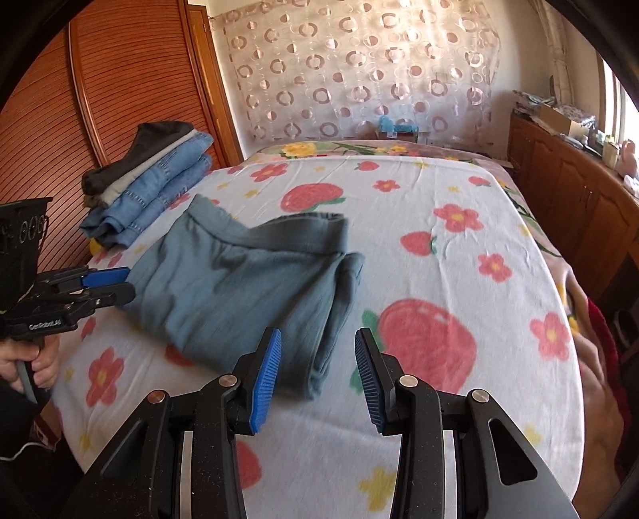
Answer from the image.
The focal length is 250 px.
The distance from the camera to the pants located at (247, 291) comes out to 19.1 centimeters.
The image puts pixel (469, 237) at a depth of 21.4 centimeters.
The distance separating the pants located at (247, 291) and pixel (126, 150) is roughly 100.5 centimeters.
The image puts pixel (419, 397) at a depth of 6.7 centimeters.
